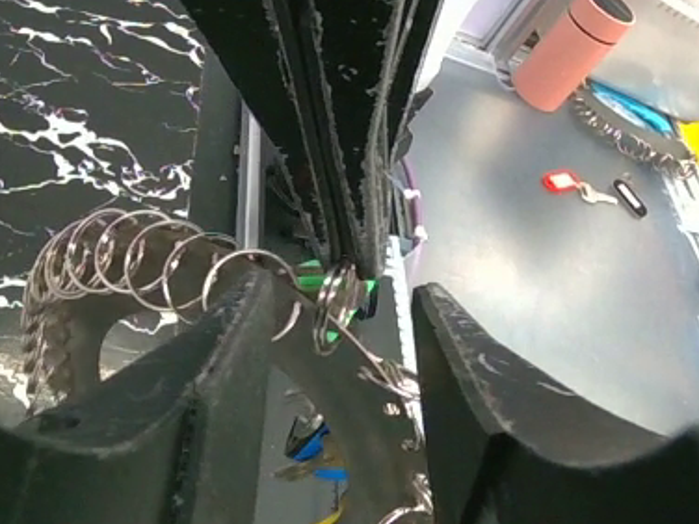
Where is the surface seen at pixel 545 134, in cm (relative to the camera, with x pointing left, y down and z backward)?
(-21.5, -14.0, -78.3)

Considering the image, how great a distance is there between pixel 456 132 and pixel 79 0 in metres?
0.363

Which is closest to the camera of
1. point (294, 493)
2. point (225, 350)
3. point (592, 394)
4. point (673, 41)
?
point (225, 350)

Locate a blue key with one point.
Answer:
(309,446)

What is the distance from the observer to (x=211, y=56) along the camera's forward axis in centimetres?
61.7

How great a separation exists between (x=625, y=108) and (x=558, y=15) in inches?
6.84

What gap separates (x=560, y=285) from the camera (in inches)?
25.41

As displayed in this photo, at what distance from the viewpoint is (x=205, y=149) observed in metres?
0.558

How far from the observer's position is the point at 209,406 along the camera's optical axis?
0.269 ft

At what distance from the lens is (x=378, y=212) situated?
0.154 meters

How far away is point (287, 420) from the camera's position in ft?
1.494

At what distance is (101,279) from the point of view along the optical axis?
186 millimetres

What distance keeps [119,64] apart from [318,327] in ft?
1.542

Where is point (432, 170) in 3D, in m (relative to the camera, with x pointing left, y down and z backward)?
(-0.076, -0.084, -0.658)

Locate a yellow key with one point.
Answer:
(328, 521)

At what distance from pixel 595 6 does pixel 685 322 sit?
32.6 cm

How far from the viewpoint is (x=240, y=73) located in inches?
4.94

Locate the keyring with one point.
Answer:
(54, 329)

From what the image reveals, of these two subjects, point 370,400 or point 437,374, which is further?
point 370,400

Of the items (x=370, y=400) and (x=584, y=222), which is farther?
(x=584, y=222)

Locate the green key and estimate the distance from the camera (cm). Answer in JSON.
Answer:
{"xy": [311, 285], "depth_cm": 17.0}
